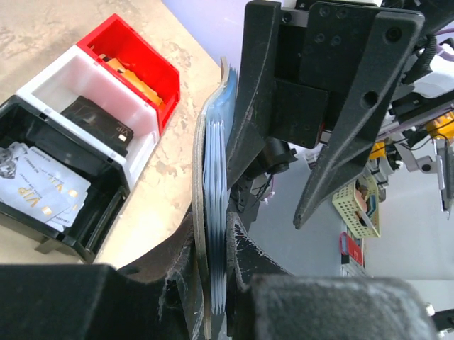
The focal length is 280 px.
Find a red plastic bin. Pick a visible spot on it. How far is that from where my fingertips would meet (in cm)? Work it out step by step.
Where the fingertips would meet: pixel (215, 218), depth ≈ 14.8 cm
Red plastic bin: pixel (114, 39), depth ≈ 47.7 cm
Forward = object depth - fingertip depth = 47.7 - 14.8 = 32.9 cm
Right of the fingertips ≈ -19.4 cm
Down from the fingertips ≈ -25.7 cm
Straight-line distance = √(forward² + right² + down²) = √(32.9² + (-19.4)² + (-25.7)²) = 46.0 cm
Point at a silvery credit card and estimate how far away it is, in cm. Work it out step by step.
Location: (27, 190)
Opposite edges: (3, 158), (48, 220)
Apparent size = √((48 - 3)² + (220 - 158)²) = 77 px
Actual size ≈ 9.1 cm
Depth = focal length · actual size / apparent size = 280 · 9.1 / 77 = 33.1 cm
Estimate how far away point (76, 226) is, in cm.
35.7
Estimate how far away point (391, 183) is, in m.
3.183
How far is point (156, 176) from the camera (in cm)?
49.3
